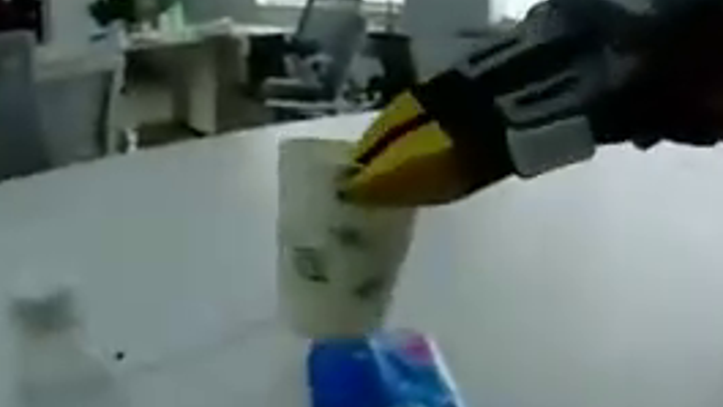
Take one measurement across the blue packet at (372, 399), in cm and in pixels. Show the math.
True span: about 9.9 cm
Opposite edges: (313, 403), (457, 395)
Apparent span = sqrt((457 - 313)^2 + (403 - 395)^2) = 144 px
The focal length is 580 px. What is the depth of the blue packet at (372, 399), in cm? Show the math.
Depth = focal length * true span / apparent span = 580 * 9.9 / 144 = 39.9 cm
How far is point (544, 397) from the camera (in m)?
0.415
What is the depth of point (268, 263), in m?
0.596
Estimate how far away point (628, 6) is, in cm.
21.8
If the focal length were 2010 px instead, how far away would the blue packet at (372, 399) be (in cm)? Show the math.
Depth = focal length * true span / apparent span = 2010 * 9.9 / 144 = 138.2 cm
